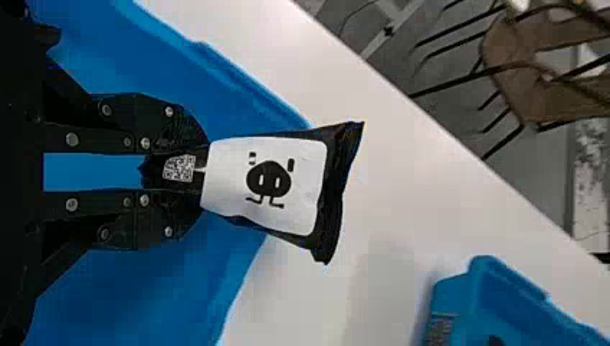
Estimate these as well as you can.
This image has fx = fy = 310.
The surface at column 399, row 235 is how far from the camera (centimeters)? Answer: The surface at column 399, row 235 sits about 37 centimetres away.
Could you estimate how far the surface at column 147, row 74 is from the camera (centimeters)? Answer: The depth is 26 centimetres.
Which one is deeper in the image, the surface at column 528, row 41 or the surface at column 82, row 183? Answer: Looks like the surface at column 528, row 41.
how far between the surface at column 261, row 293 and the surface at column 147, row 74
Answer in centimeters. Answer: I'd say 21 centimetres.
